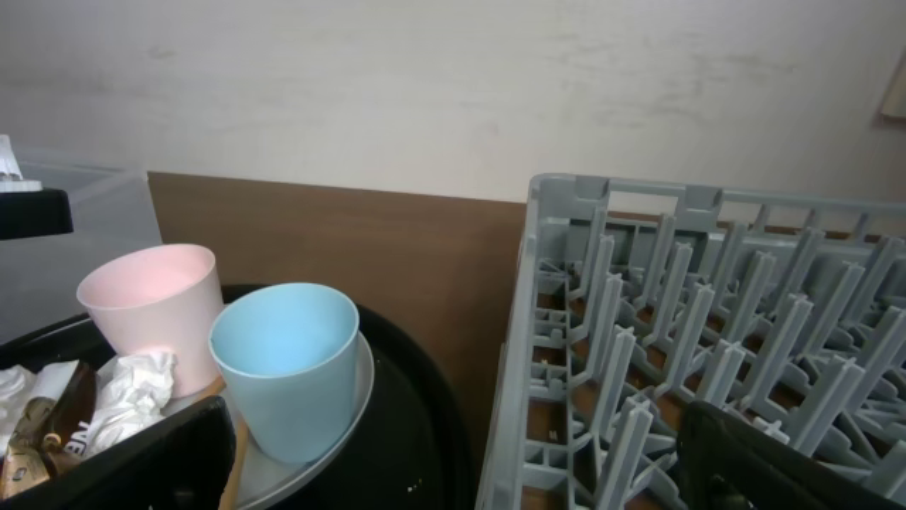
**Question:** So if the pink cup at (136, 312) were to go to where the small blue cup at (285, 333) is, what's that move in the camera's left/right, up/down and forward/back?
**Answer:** 7.8 cm to the right; 1.5 cm down; 1.9 cm forward.

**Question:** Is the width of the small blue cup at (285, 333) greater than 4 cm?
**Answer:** Yes.

